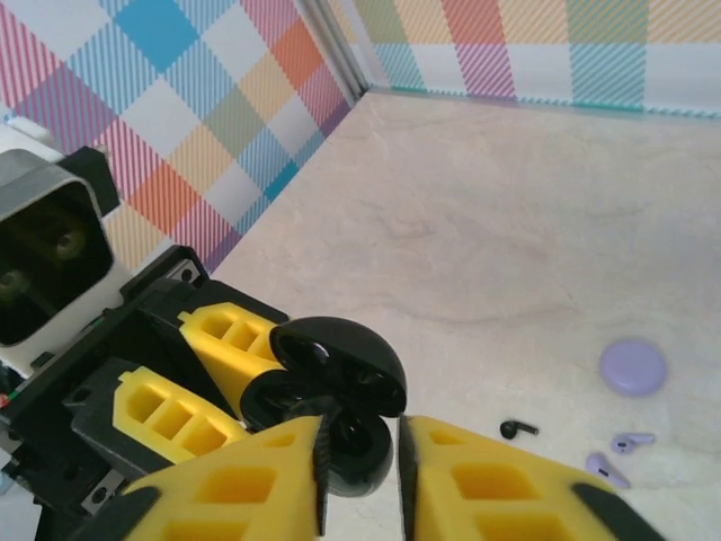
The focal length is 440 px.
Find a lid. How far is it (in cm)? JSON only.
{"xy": [334, 352], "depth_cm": 12.6}
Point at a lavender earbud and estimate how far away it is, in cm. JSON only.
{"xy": [599, 462], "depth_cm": 36.6}
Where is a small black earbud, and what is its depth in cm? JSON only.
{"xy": [509, 427], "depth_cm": 41.1}
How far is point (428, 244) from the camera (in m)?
0.58
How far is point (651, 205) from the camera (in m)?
0.47
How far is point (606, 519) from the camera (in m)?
0.05
